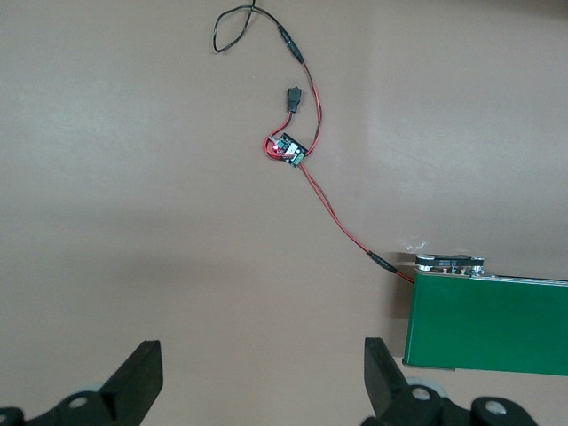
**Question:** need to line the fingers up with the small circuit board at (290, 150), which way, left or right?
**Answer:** Right

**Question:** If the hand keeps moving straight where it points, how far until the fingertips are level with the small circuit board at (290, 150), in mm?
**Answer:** 404 mm

